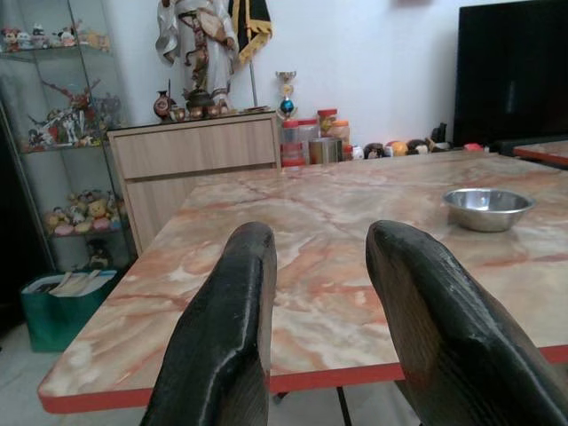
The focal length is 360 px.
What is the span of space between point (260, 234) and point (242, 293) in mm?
27

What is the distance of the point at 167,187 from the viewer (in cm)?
128.3

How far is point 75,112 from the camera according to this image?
1.57 m

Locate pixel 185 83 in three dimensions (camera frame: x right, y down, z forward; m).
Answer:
(-0.407, -0.519, 1.473)

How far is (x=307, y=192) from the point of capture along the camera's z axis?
2.712ft

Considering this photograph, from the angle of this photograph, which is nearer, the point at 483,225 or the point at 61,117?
the point at 483,225

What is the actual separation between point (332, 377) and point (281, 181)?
0.69 metres

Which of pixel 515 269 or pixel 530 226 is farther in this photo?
pixel 530 226

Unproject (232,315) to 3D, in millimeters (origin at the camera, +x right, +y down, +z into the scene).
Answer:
(-9, 18, 61)

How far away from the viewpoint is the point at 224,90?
59.11 inches

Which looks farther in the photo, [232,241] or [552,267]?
[552,267]

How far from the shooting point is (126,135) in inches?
48.14

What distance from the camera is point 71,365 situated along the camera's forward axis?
323mm

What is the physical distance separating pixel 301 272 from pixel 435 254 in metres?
0.39

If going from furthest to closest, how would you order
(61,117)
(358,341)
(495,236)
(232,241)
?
1. (61,117)
2. (495,236)
3. (358,341)
4. (232,241)

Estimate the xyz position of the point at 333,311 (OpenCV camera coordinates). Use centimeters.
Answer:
(5.1, 10.4, 36.6)

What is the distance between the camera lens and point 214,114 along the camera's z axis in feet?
4.13

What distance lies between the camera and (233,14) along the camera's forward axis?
1600 millimetres

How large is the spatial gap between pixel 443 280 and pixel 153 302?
15.99 inches

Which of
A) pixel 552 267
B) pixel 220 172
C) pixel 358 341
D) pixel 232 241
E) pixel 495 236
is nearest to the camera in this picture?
pixel 232 241

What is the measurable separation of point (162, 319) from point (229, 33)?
54.62 inches

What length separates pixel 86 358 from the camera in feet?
1.08

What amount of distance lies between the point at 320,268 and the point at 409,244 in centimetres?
38.5
